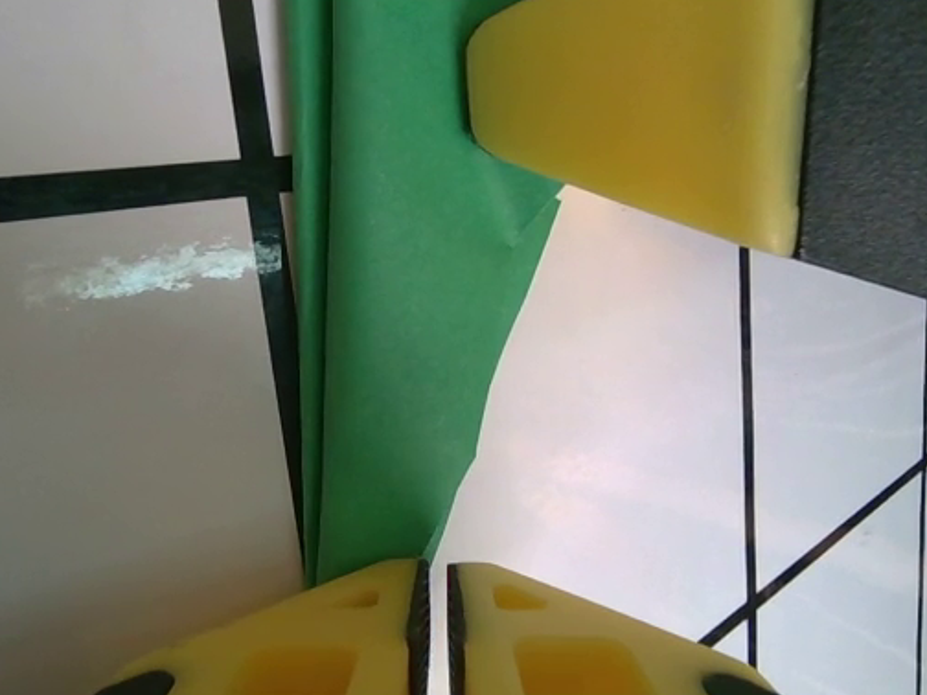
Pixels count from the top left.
In the end effector's own frame, reaching the creased strip at [398, 252] takes a move of one centimetre to the left, four centimetres up and one centimetre forward.
